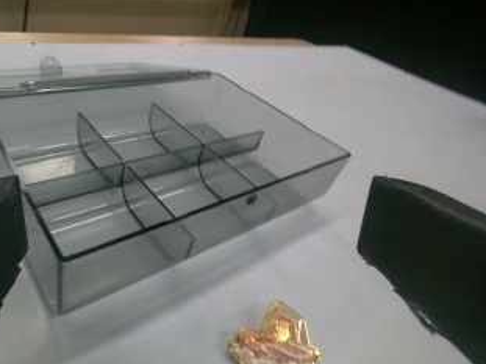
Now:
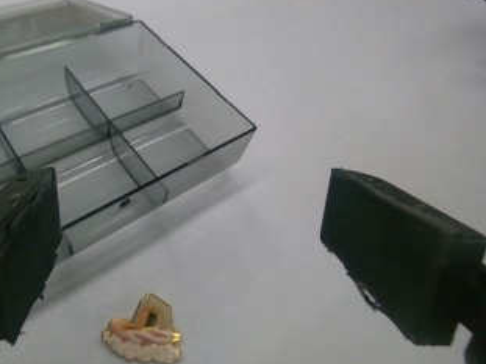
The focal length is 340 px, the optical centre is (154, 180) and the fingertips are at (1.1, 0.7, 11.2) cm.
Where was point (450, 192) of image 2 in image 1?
out of view
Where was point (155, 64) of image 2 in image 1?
[230, 110]
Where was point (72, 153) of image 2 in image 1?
[163, 173]
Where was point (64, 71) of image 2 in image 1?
[151, 106]
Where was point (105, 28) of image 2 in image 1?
[190, 74]
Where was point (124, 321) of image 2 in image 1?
[253, 331]
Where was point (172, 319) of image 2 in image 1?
[306, 333]
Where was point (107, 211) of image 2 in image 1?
[232, 205]
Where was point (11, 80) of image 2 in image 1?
[106, 106]
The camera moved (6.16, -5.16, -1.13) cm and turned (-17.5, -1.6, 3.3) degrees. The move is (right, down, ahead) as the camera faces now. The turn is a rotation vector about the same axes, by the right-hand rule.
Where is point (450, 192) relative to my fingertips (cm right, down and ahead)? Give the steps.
In image 1: out of view, so can't triangulate
Depth by eye ≈ 24.7 cm
Right of the camera ≈ 21.8 cm
Down from the camera ≈ 0.9 cm
Offset = (right, down, depth) − fingertips = (21.8, 0.9, 24.7) − (1.1, 0.7, 11.2) = (20.7, 0.2, 13.5) cm
Between the fingers? no
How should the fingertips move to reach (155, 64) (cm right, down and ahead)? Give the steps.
In image 1: (230, 110)
Lens distortion: small
Corrected for the turn = (230, 110) rotated by (17.5, 1.6, -3.3) degrees = (242, -16)
Disparity in x = 242 − 155 = 87 px
Pixels from centre = 242 − 154 = 88 px
Depth = (focal length × move right − pixels from centre × move ahead) / disparity = (340 × 6.16 − 88 × (-1.13)) / 87 = (2094.4 − (-99.44)) / 87 = 2193.84 / 87 = 25.2 cm
Right of the camera = (x − centre x) × depth / focal length = (155 − 154) × 25.2 / 340 = 0.1 cm
Down from the camera = (y − centre y) × depth / focal length = (64 − 180) × 25.2 / 340 = -8.6 cm
Offset = (right, down, depth) − fingertips = (0.1, -8.6, 25.2) − (1.1, 0.7, 11.2) = (-1.0, -9.3, 14.0) cm
Between the fingers? no
